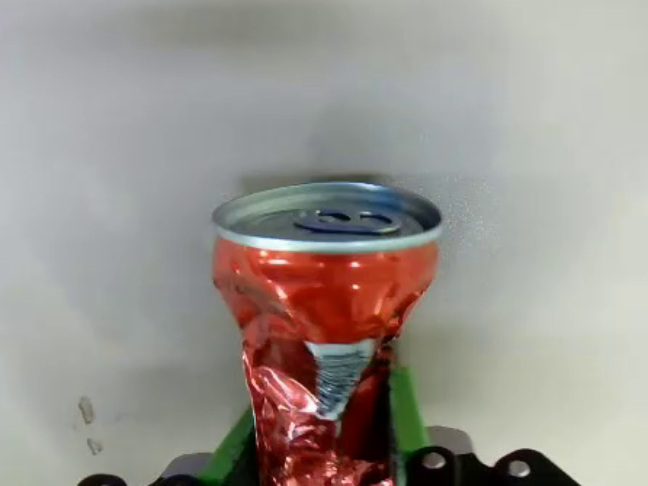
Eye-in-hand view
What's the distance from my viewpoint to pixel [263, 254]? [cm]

10.8

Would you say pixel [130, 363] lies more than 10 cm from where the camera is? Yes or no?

yes

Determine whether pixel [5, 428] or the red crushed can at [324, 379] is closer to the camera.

red crushed can at [324, 379]

